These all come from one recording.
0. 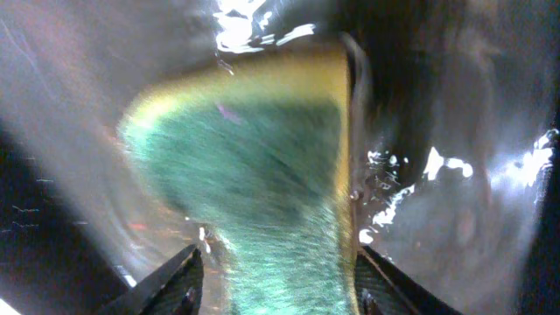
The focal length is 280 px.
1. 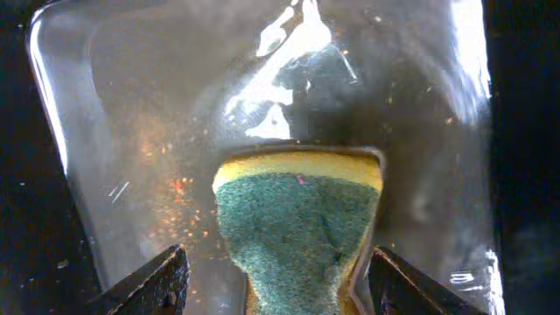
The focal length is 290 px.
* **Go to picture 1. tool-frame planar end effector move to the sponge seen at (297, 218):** right: 0.7 cm, then up: 1.7 cm
